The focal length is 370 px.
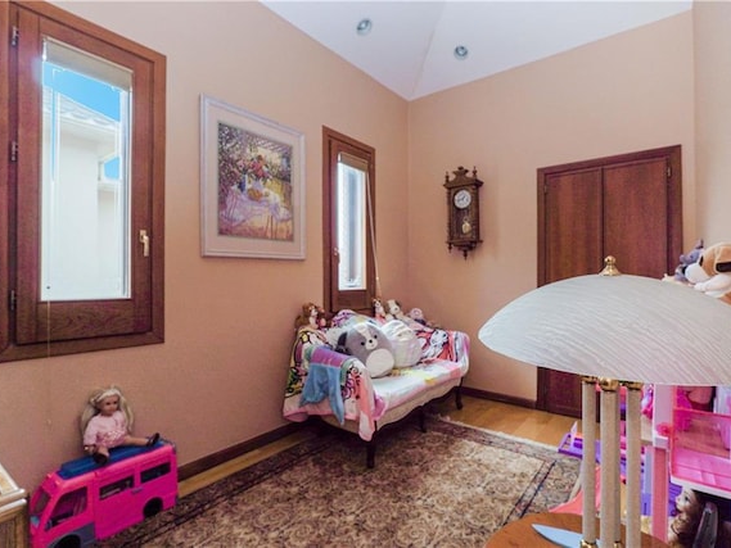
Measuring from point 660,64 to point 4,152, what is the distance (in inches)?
154

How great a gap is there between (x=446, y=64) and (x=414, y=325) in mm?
2449

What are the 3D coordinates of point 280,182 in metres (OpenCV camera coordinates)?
(-0.59, -0.63, 2.61)

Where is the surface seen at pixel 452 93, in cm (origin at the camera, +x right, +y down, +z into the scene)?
(86, -177, 365)

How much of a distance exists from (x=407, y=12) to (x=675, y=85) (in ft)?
6.71

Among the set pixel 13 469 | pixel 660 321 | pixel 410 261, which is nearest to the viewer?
pixel 660 321

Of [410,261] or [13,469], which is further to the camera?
[410,261]

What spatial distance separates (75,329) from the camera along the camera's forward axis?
1722 millimetres

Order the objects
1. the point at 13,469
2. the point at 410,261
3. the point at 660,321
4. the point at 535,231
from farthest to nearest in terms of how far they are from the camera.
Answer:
the point at 410,261 → the point at 535,231 → the point at 13,469 → the point at 660,321

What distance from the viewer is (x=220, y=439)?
226 centimetres

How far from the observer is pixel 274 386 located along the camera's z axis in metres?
2.56

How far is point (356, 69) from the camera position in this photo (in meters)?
3.28

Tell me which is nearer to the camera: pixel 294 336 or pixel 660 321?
pixel 660 321

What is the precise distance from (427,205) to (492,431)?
7.17ft

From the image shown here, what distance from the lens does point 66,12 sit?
1.72m

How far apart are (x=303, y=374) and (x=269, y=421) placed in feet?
1.38

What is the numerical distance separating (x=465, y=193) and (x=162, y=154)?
247cm

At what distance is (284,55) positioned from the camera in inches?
105

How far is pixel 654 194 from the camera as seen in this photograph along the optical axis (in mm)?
2702

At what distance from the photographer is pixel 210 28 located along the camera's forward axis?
2229 millimetres

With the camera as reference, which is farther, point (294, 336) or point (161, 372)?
point (294, 336)

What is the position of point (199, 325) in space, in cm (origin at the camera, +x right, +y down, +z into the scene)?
(-95, 30, 216)

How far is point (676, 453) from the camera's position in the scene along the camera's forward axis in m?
1.12
